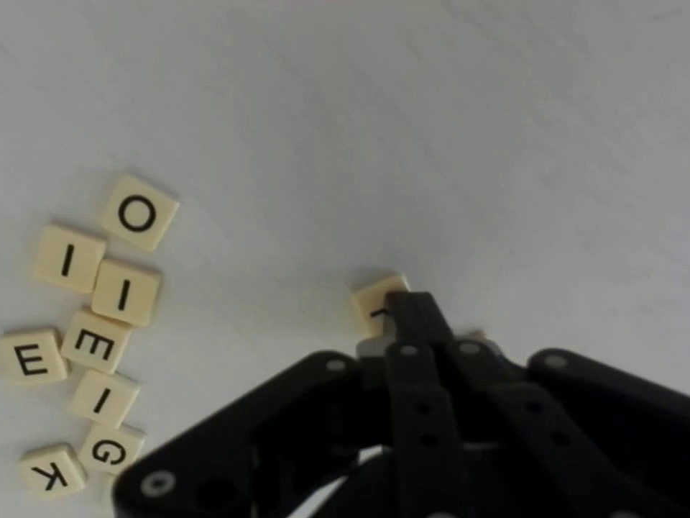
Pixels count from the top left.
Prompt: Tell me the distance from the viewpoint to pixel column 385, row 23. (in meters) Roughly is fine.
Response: 0.15 m

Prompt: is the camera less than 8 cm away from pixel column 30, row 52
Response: No

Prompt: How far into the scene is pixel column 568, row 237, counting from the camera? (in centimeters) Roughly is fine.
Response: 17 cm

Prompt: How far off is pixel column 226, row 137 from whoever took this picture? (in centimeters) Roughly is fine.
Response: 15 cm

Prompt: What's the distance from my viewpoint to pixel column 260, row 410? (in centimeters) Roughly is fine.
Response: 10 cm

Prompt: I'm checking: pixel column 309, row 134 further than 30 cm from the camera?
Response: No

